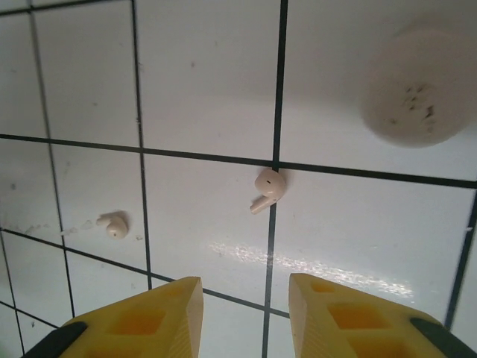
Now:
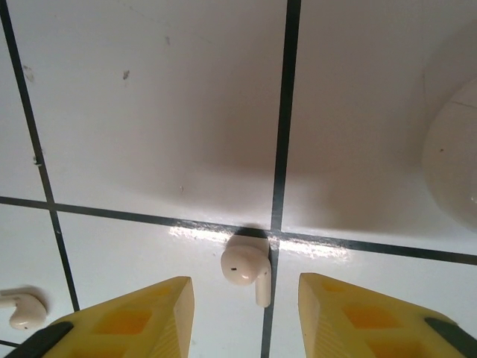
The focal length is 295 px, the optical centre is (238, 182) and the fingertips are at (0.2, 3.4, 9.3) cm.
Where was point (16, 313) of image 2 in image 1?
[110, 224]
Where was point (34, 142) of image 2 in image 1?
[138, 108]
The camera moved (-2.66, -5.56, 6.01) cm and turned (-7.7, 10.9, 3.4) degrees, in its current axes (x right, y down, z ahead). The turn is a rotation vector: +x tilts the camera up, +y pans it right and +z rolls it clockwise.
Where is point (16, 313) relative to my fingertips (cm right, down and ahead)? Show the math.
Same point in image 1: (110, 224)
Lens distortion: small
With the camera's turn undone = (110, 224) rotated by (7.7, -10.9, -3.4) degrees = (40, 196)
Parallax in y = 196 − 313 = -117 px
Pixels from centre = 196 − 182 = 14 px
Depth = (focal length × move down − pixels from centre × move ahead) ÷ parallax = (295 × (-5.56) − 14 × 6.01) ÷ (-117) = (-1640.2 − 84.14) ÷ (-117) = -1724.34 ÷ (-117) = 14.7 cm
Right of the camera ≈ -11.2 cm
Down from the camera ≈ 6.6 cm
From the fingertips = (right, down, depth) − fingertips = (-11.2, 6.6, 14.7) − (0.2, 3.4, 9.3) = (-11.4, 3.2, 5.4) cm
If I closed now, would that point be between the fingertips? no
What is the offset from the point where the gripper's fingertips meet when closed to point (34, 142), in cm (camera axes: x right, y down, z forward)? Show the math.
Same point in image 1: (138, 108)
Lens distortion: small
With the camera's turn undone = (138, 108) rotated by (7.7, -10.9, -3.4) degrees = (57, 64)
Parallax in y = 64 − 142 = -78 px
Pixels from centre = 64 − 182 = -118 px
Depth = (focal length × move down − pixels from centre × move ahead) ÷ parallax = (295 × (-5.56) − (-118) × 6.01) ÷ (-78) = (-1640.2 − (-709.18)) ÷ (-78) = -931.02 ÷ (-78) = 11.9 cm
Right of the camera = (x − centre x) × depth ÷ focal length = (34 − 238) × 11.9 ÷ 295 = -8.2 cm
Down from the camera = (y − centre y) × depth ÷ focal length = (142 − 182) × 11.9 ÷ 295 = -1.6 cm
From the fingertips = (right, down, depth) − fingertips = (-8.2, -1.6, 11.9) − (0.2, 3.4, 9.3) = (-8.4, -5.0, 2.6) cm
If I closed now, would that point be between the fingertips? no
